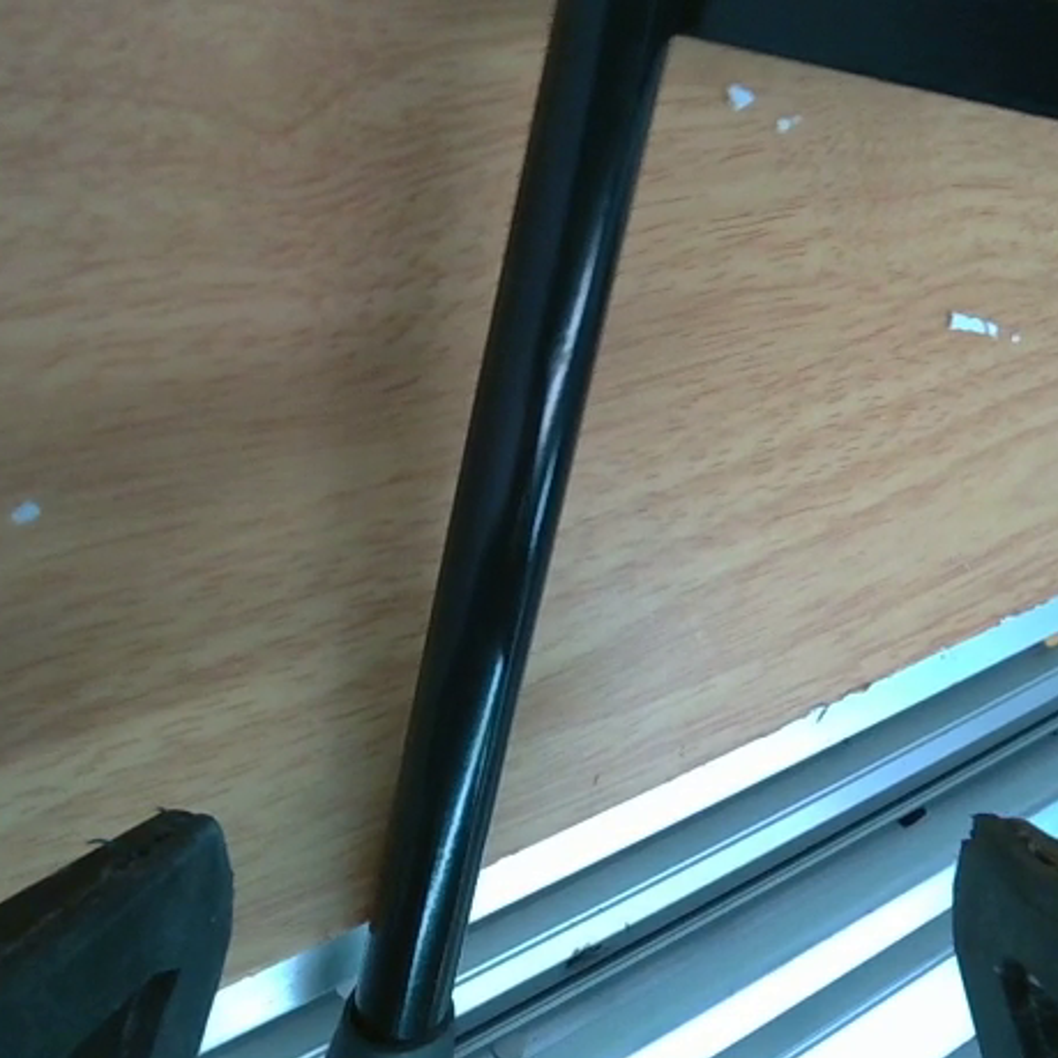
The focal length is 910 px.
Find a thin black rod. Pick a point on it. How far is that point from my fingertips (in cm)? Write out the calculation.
Where the fingertips would meet: pixel (591, 865), depth ≈ 9.5 cm
Thin black rod: pixel (605, 56), depth ≈ 9.3 cm
Forward = object depth - fingertip depth = 9.3 - 9.5 = -0.2 cm
Right of the fingertips ≈ 0.1 cm
Down from the fingertips ≈ -8.5 cm
Total distance = √(forward² + right² + down²) = √((-0.2)² + 0.1² + (-8.5)²) = 8.5 cm
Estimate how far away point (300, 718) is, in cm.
11.9
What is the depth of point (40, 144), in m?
0.101
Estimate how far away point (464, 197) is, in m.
0.122
